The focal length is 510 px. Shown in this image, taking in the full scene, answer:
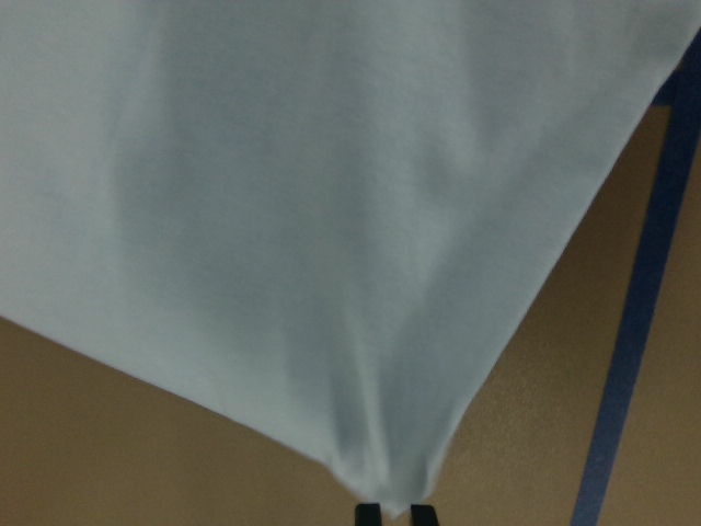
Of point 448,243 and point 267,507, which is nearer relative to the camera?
point 448,243

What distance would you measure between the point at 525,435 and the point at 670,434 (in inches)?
2.09

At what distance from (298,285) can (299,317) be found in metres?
0.01

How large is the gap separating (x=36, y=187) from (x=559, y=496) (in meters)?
0.23

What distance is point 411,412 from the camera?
0.18 metres

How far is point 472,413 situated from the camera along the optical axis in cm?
19.5

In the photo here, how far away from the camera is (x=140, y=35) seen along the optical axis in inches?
6.37

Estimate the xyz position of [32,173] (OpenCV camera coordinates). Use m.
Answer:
(-0.115, -0.032, 0.182)

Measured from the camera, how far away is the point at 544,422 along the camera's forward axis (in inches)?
7.59

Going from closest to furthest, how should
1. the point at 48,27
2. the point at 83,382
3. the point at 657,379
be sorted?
the point at 48,27, the point at 657,379, the point at 83,382

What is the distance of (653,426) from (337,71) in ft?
0.56

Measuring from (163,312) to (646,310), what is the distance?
0.17m

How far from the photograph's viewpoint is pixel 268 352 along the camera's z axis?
0.20 meters

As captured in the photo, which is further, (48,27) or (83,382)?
(83,382)

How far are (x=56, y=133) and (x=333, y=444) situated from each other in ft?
0.49

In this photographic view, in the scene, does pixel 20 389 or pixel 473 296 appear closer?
pixel 473 296

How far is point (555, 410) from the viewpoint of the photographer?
0.625ft

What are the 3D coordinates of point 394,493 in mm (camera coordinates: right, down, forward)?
(15, 79, 172)

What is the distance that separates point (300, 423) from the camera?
19.6cm

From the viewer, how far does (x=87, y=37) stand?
0.16 m

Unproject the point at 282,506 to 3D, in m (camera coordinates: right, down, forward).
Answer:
(-0.030, 0.106, 0.219)

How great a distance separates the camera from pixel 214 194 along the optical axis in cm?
17.8

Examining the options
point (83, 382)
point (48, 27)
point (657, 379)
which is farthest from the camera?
point (83, 382)
